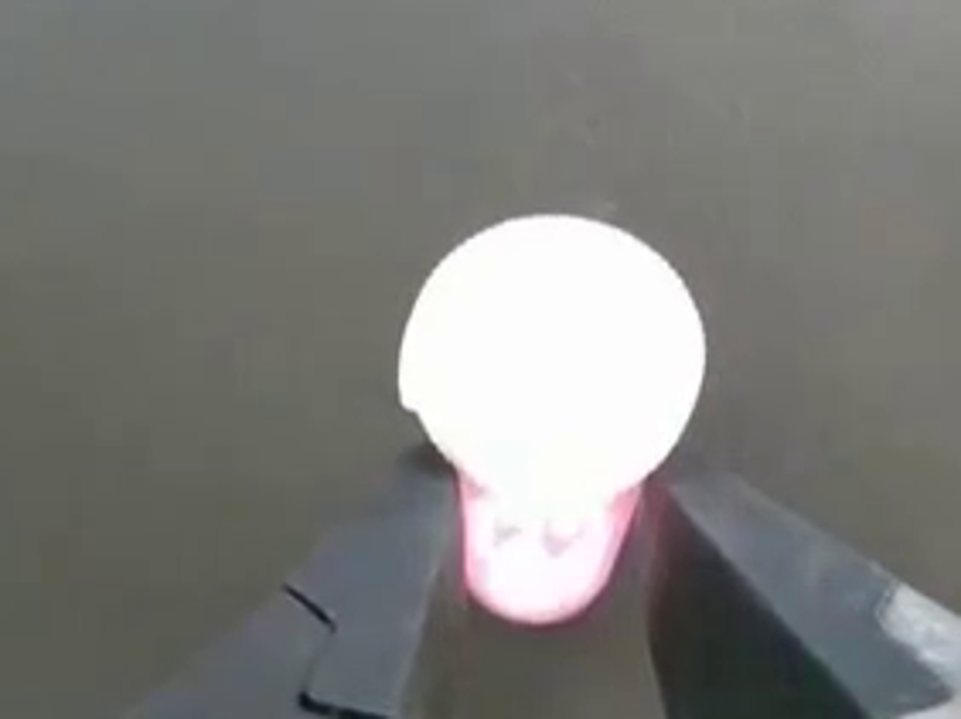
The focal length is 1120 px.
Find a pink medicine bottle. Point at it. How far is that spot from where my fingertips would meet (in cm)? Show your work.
Where the fingertips would meet: pixel (578, 516), depth ≈ 10.9 cm
Pink medicine bottle: pixel (546, 366), depth ≈ 9.0 cm
Ahead = object depth − fingertip depth = 9.0 − 10.9 = -1.9 cm
Right of the fingertips ≈ -0.4 cm
Down from the fingertips ≈ -1.5 cm
Straight-line distance = √(ahead² + right² + down²) = √((-1.9)² + (-0.4)² + (-1.5)²) = 2.5 cm
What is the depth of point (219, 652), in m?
0.068
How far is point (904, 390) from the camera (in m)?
0.156
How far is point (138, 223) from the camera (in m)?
0.172
